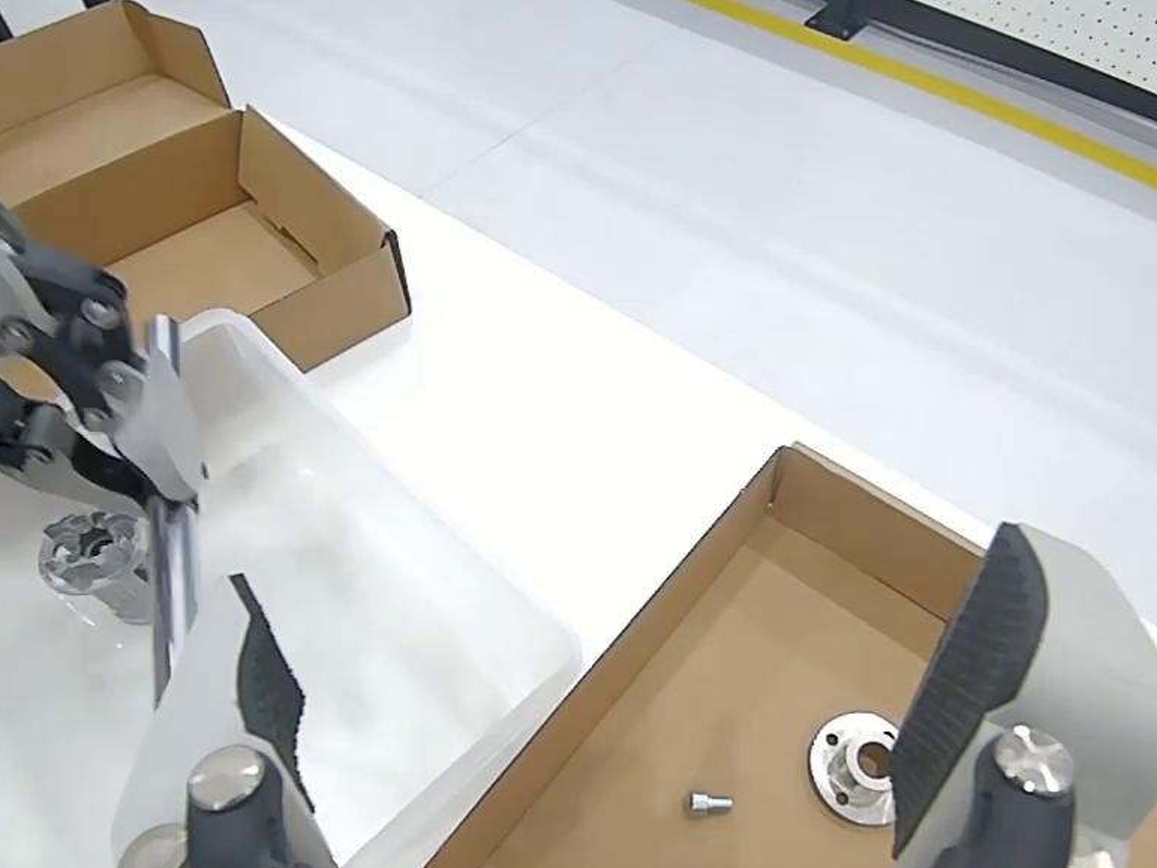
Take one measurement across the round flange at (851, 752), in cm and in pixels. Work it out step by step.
True size ~ 5.1 cm
Opposite edges: (849, 823), (853, 712)
Size in the image = sqrt((853 - 849)**2 + (823 - 712)**2) = 111 px
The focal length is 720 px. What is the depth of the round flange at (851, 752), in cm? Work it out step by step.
Depth = focal length * true size / size in the image = 720 * 5.1 / 111 = 33.1 cm
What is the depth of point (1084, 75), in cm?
140.4
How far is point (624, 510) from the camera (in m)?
0.432
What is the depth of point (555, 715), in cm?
31.1
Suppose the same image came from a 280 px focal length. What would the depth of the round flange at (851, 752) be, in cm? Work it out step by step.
Depth = focal length * true size / size in the image = 280 * 5.1 / 111 = 12.9 cm
